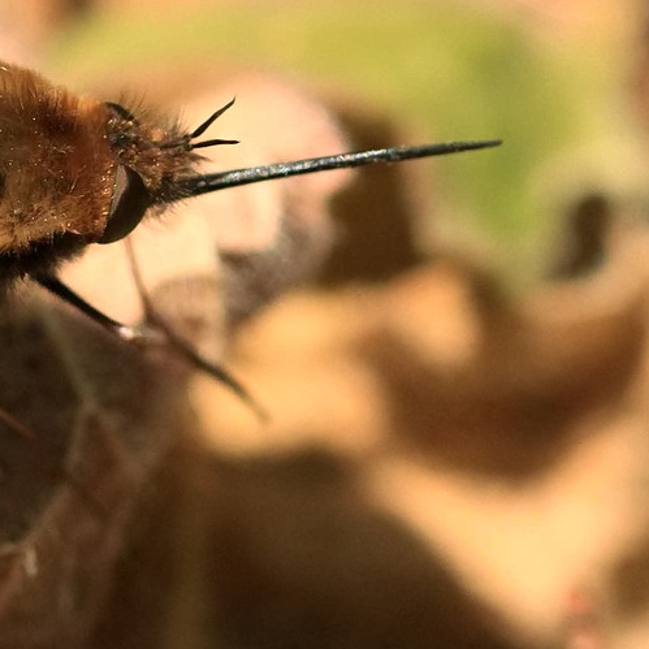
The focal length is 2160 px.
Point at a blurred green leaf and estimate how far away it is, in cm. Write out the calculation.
Location: (424, 94)
Edge pixels: (76, 26), (648, 167)
Apparent span = √((648 − 76)² + (167 − 26)²) = 589 px
Physical span ≈ 1.8 cm
Depth = focal length × physical span / apparent span = 2160 × 1.8 / 589 = 6.6 cm
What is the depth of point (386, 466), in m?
0.060
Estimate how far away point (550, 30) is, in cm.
6.9
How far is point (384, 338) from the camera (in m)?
0.060
